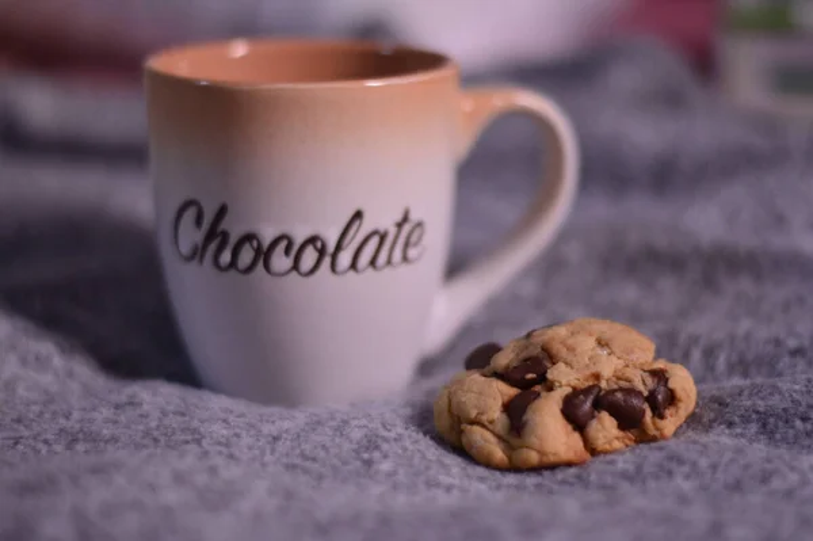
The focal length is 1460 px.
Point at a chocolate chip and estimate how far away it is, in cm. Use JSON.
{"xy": [623, 407], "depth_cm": 36.5}
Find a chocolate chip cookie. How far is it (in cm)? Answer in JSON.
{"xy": [563, 397], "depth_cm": 36.6}
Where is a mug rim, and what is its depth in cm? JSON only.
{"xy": [300, 44], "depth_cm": 47.0}
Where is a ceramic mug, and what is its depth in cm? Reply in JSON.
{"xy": [328, 210], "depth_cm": 39.9}
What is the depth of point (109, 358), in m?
0.453
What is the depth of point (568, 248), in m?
0.540
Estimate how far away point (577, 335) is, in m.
0.385
